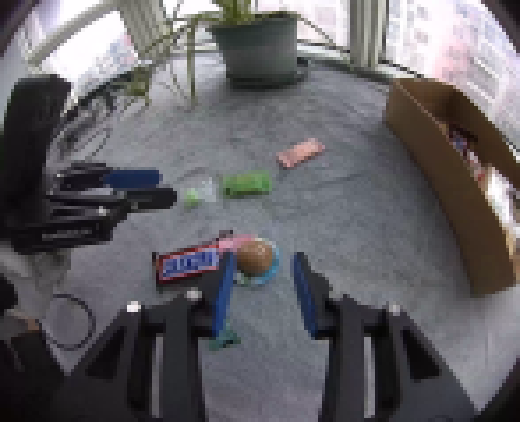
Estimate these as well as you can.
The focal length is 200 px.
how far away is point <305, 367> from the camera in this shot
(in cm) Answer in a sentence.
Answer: Along the camera's viewing axis, point <305, 367> is 10.7 cm out.
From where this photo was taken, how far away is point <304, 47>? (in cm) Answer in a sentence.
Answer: Measured from the camera, point <304, 47> is 33.3 cm away.
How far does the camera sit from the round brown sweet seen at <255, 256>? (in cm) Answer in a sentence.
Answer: The range from the camera to the round brown sweet seen at <255, 256> is 14.3 cm.
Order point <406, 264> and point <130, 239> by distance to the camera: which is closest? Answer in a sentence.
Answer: Of point <130, 239> and point <406, 264>, the one nearer the lens is point <406, 264>.
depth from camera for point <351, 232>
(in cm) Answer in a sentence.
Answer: The distance from the camera to point <351, 232> comes out to 15.3 cm.
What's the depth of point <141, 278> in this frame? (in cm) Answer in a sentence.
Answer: As far as I can tell, point <141, 278> is 15.9 cm from the camera.
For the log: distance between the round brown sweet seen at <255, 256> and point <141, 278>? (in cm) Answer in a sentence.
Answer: The Euclidean distance from the round brown sweet seen at <255, 256> to point <141, 278> measures 11.7 cm.
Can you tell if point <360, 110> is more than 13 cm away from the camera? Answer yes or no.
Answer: Yes
